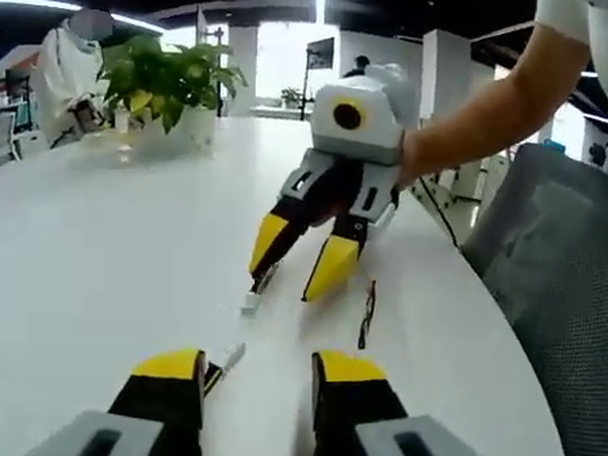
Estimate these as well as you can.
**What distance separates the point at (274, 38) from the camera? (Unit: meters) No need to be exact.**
approximately 4.37 m

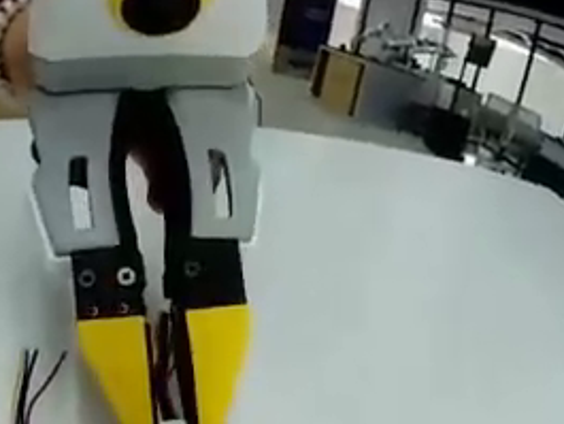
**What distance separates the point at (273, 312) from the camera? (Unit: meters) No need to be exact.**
approximately 0.26 m

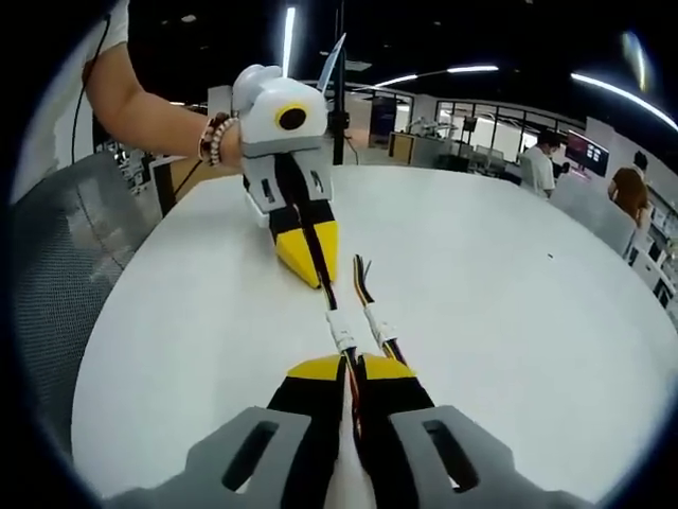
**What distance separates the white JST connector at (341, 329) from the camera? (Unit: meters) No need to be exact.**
approximately 0.14 m

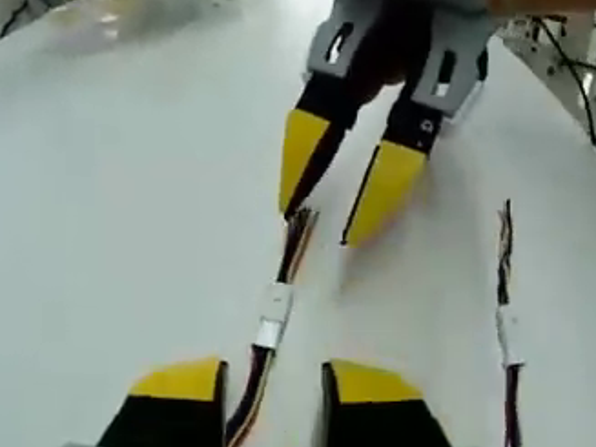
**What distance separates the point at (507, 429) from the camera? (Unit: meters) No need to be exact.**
approximately 0.13 m

